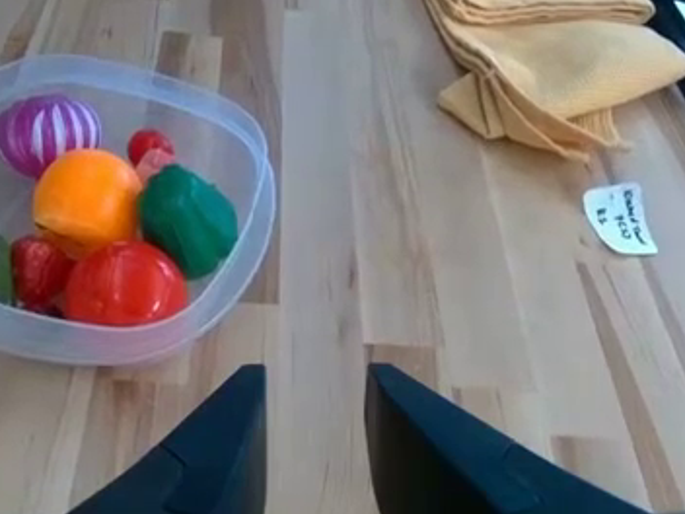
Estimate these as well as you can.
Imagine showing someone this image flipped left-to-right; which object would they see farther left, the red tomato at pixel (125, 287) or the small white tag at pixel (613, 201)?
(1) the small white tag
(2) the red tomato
(1)
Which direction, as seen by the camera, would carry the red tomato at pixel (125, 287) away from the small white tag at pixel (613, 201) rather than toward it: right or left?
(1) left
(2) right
(1)
